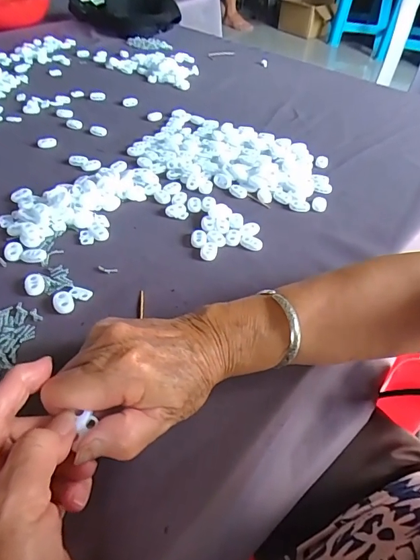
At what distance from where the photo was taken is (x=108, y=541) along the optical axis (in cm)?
22.7

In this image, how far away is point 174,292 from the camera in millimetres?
369

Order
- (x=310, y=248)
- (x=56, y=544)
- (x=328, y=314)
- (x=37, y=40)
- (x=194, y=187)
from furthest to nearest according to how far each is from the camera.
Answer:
(x=37, y=40) > (x=194, y=187) > (x=310, y=248) > (x=328, y=314) > (x=56, y=544)

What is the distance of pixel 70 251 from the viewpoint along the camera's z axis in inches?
15.58

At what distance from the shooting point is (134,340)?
24.1cm

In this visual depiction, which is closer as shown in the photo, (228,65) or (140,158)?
(140,158)

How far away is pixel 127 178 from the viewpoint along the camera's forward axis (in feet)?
1.572

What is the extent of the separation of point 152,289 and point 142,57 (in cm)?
59.1

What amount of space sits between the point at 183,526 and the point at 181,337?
0.356 feet

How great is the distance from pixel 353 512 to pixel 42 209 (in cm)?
37.8

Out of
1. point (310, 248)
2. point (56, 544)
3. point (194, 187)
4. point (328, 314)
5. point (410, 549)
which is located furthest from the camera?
point (194, 187)

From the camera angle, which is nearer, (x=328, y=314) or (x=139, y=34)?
(x=328, y=314)

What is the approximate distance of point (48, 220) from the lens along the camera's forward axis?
0.412 m

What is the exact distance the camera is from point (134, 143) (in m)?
0.538

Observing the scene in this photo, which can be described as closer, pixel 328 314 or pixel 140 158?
pixel 328 314

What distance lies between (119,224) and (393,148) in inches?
15.98

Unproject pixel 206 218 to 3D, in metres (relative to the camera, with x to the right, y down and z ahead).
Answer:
(-0.003, -0.064, 0.436)

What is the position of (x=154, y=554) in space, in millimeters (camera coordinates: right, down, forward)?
(-30, 151, 232)

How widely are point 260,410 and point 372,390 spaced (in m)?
0.140

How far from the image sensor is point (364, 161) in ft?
1.822

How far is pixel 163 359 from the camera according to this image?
9.73 inches

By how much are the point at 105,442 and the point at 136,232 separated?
246 mm

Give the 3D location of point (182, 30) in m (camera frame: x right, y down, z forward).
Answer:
(-0.062, -0.565, 0.948)
